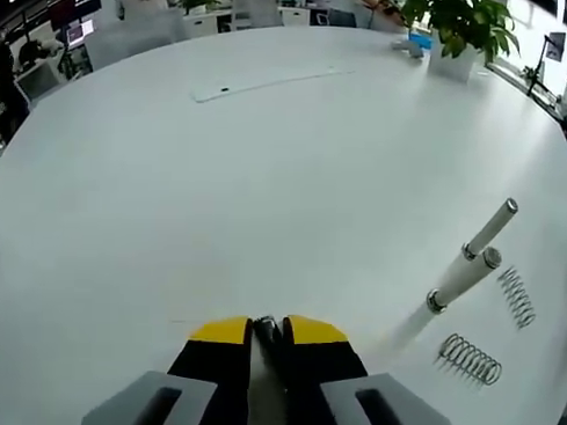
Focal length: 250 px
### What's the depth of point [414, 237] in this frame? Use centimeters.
approx. 16.4 cm

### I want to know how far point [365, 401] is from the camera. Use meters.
approx. 0.053 m

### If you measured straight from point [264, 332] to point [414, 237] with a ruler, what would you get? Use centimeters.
approx. 12.4 cm

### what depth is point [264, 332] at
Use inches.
approx. 4.6 in

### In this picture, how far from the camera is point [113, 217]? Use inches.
approx. 6.6 in

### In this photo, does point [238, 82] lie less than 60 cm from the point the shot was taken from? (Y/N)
Y

